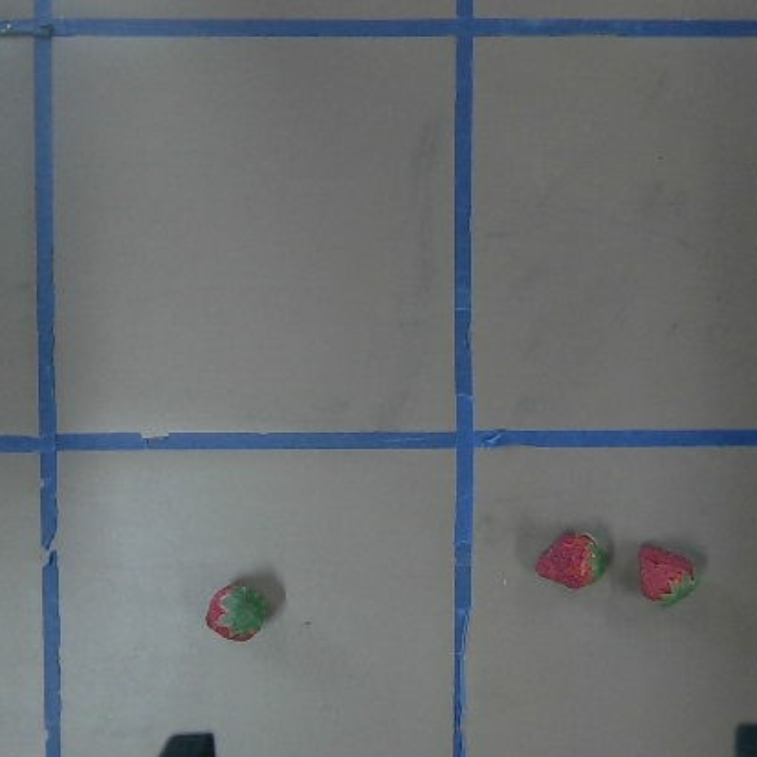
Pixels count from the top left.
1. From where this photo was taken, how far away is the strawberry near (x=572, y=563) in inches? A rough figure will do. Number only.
19
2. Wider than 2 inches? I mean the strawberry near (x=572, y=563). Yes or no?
no
